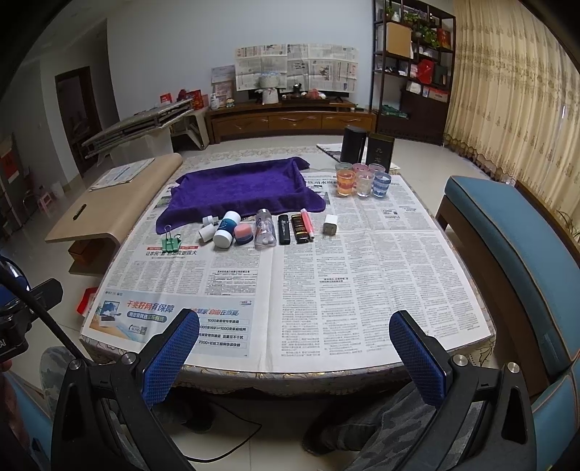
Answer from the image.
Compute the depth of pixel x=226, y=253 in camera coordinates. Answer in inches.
16.1 inches

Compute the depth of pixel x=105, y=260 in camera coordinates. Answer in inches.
20.8 inches

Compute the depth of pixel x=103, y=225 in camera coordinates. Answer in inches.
16.7 inches

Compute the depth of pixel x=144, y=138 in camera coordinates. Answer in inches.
47.9 inches

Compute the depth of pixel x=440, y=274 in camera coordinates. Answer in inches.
14.0 inches

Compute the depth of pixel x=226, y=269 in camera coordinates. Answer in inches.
14.9 inches

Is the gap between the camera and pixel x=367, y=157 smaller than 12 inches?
nope

